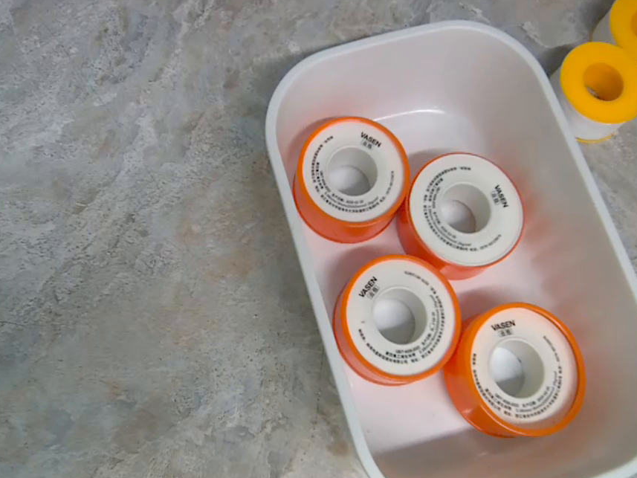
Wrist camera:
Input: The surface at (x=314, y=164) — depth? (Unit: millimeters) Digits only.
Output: 314
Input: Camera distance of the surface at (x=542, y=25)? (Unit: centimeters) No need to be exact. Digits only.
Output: 40
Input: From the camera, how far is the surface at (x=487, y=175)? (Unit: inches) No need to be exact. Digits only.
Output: 13
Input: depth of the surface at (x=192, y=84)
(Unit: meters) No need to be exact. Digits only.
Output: 0.35
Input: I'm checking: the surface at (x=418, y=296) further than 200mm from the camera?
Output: Yes
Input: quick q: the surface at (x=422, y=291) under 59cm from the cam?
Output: Yes
